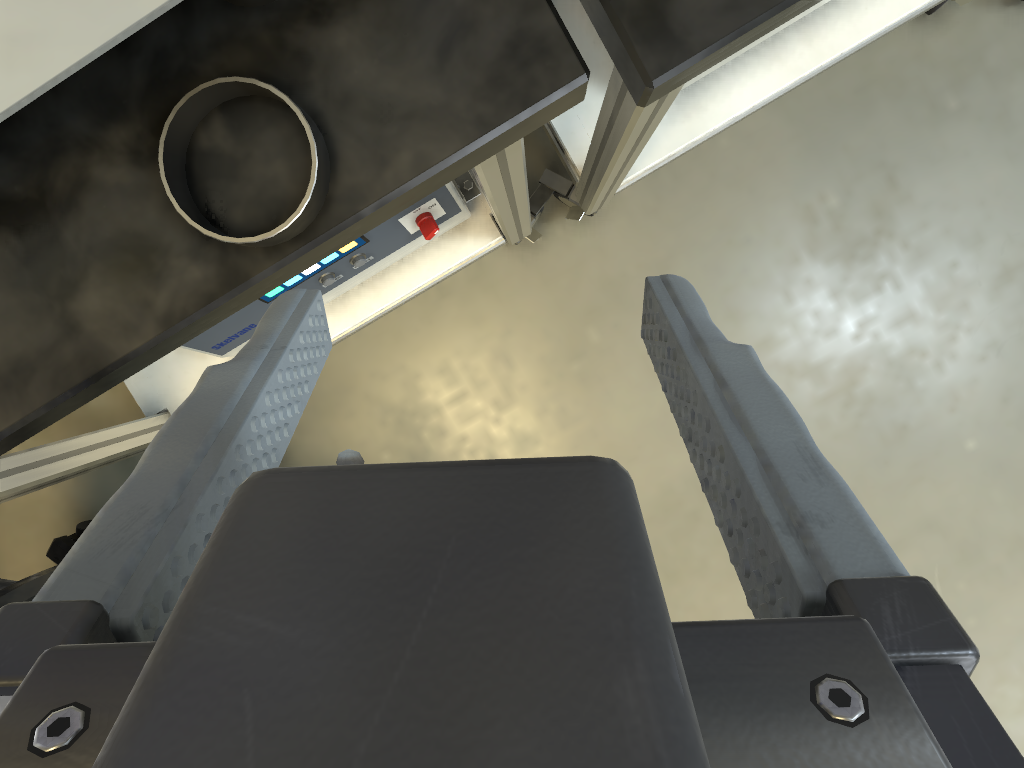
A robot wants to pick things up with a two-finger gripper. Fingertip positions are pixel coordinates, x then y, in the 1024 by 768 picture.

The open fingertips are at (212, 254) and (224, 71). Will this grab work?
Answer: Yes

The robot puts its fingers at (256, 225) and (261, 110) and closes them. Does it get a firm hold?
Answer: No

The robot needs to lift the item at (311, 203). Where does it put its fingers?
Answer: [[216, 249], [287, 83]]

